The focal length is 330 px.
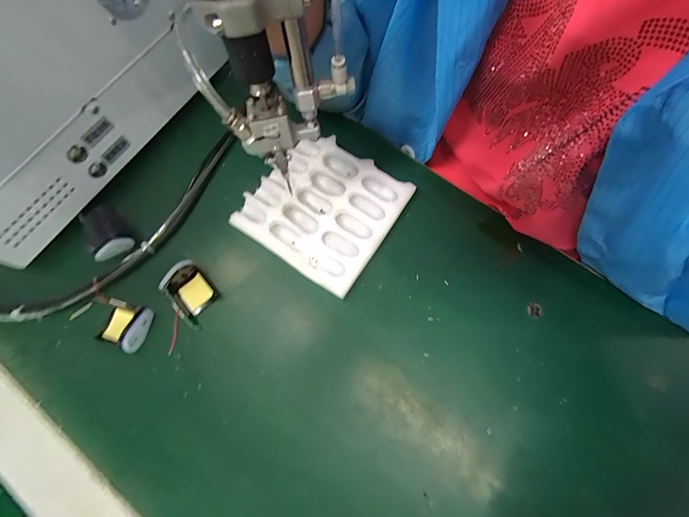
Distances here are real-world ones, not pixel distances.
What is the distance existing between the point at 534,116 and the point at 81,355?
1.411 feet

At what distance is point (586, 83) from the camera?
0.682ft

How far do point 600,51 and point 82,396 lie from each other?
44.8 cm

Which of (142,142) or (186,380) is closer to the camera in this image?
(186,380)

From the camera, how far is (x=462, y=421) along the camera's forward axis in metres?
0.273

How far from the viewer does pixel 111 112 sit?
29.5 cm

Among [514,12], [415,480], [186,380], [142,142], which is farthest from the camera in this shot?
[142,142]

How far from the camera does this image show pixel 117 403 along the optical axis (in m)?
0.278

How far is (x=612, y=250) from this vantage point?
24.0cm

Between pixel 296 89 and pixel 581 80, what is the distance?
7.03 inches

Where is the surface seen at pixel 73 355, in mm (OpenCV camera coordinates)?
(-241, 86, 295)

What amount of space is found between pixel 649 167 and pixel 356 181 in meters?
0.214

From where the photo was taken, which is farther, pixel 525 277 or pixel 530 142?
pixel 525 277

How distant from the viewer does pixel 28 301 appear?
0.304m

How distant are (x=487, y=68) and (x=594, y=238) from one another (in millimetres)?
152

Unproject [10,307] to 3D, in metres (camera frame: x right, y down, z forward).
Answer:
(-0.299, 0.044, 0.297)

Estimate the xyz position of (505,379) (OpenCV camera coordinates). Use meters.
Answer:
(0.138, 0.103, 0.283)

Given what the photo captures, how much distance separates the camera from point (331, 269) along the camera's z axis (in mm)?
308

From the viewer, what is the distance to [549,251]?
31.4cm

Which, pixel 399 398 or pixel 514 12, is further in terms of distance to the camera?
pixel 399 398

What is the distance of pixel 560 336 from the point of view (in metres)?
0.294

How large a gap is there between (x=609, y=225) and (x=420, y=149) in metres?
0.186

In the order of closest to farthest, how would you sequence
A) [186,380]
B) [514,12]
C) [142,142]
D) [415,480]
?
[514,12], [415,480], [186,380], [142,142]
